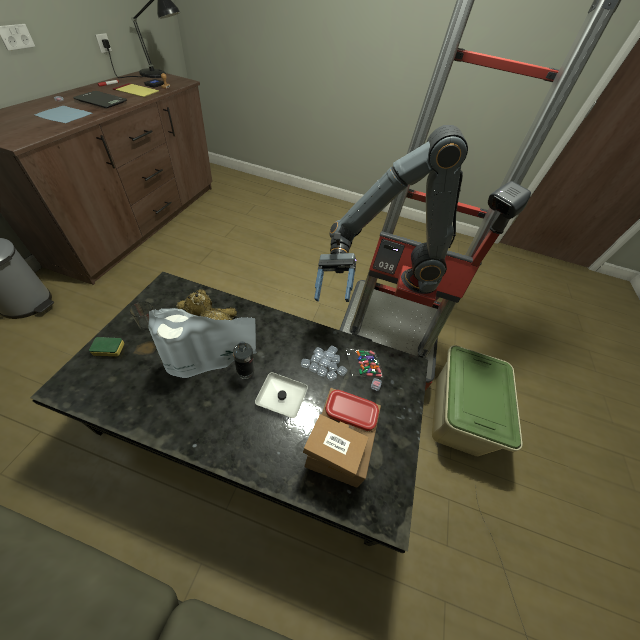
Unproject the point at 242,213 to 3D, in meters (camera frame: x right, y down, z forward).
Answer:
(-0.658, -0.904, 2.588)

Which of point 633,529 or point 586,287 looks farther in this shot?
point 586,287

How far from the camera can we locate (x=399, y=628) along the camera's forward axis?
1.079m

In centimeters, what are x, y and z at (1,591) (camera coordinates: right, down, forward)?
(-79.1, 67.4, 75.7)

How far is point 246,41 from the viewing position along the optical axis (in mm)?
2290

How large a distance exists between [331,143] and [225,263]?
142.5 cm

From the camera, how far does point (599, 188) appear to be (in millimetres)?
2260

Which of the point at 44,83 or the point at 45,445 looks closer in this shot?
the point at 45,445

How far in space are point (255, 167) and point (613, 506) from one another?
3.466 m

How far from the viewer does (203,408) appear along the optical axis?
1.069m

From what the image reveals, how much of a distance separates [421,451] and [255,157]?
284.8cm

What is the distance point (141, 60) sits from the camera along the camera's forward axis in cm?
215.1

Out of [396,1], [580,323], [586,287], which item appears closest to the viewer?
[396,1]

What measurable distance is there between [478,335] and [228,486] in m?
1.723

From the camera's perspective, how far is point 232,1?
215.0cm

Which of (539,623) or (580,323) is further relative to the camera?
(580,323)

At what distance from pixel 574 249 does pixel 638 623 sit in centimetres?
248.0

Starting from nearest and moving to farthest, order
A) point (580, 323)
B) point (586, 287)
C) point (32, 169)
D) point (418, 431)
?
point (418, 431)
point (32, 169)
point (580, 323)
point (586, 287)

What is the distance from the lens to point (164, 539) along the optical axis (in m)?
1.157

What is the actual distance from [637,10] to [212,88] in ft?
9.239

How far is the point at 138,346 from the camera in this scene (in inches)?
46.95

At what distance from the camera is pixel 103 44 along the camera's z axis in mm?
1864

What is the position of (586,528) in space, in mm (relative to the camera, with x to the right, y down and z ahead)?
(1187, 929, 1358)
